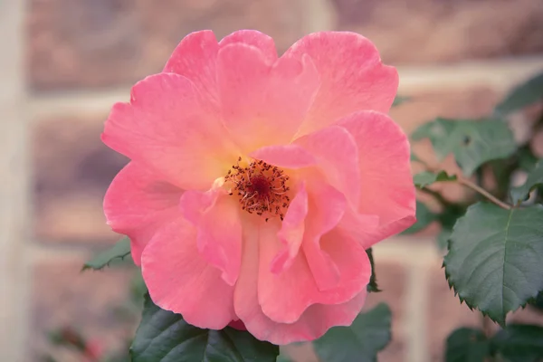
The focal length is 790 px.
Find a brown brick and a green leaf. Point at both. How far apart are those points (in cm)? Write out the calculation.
Brown brick: pixel (71, 179), depth ≈ 48.1 cm
Green leaf: pixel (469, 140), depth ≈ 29.6 cm
Gap in the image plane ≈ 19.6 cm
Depth gap = 48.1 − 29.6 = 18.5 cm
Distance = √(gap in the image plane² + depth gap²) = √(19.6² + 18.5²) = 27.0 cm
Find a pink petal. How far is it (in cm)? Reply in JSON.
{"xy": [171, 133], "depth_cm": 21.8}
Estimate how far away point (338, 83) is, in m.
0.220
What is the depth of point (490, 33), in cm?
41.2
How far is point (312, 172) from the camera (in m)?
0.224
